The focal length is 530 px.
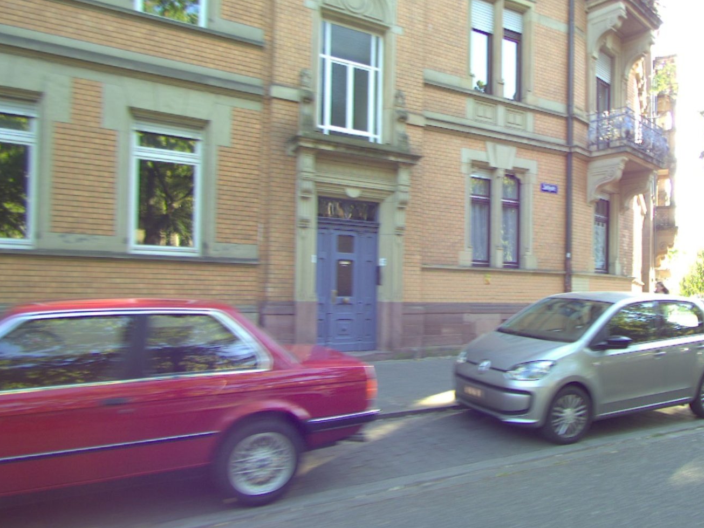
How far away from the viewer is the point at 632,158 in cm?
1270

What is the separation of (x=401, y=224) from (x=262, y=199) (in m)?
2.61

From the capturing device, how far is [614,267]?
45.2 ft

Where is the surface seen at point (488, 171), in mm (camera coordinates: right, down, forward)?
(3046, -1972, 11591)

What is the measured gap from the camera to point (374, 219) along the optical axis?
10.2 m

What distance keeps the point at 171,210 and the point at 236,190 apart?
6.72m

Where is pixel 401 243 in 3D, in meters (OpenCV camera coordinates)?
(0.98, -0.39, 10.33)

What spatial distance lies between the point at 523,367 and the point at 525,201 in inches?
291

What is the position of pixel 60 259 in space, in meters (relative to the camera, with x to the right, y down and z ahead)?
(-4.17, -0.05, 8.22)

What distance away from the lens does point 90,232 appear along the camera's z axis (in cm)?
838

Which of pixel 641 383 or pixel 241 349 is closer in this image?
pixel 241 349

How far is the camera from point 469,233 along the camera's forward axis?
11565 millimetres

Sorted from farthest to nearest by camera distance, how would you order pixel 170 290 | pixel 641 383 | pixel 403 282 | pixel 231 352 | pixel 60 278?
1. pixel 403 282
2. pixel 170 290
3. pixel 60 278
4. pixel 641 383
5. pixel 231 352

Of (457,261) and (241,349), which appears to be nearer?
(241,349)

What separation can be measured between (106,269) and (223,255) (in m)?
1.68

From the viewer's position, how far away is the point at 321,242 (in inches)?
392

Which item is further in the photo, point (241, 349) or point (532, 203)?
point (532, 203)

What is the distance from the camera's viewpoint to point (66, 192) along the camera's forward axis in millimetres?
8258

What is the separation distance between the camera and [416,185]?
414 inches

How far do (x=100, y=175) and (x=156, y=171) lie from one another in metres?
6.88

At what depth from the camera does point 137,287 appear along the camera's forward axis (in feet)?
28.2

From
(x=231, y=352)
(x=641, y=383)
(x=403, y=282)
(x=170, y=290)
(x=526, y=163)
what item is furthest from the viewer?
(x=526, y=163)

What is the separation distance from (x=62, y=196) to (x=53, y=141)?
76 cm
